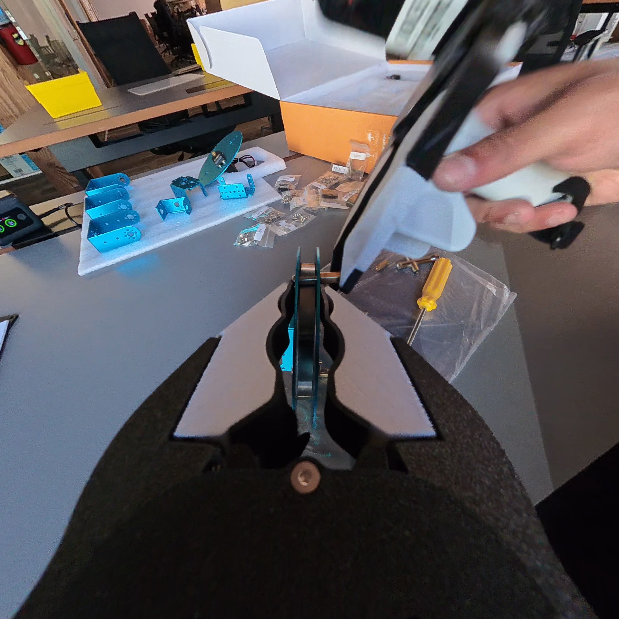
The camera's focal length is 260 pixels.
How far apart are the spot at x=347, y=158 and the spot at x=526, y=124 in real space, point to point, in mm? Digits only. 384
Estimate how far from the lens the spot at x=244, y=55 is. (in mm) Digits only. 494
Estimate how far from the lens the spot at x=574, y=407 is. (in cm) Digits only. 18.9
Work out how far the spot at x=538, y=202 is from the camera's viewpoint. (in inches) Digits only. 6.1
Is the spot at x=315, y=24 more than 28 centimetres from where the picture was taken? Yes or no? yes
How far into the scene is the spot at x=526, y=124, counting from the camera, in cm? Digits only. 11.8
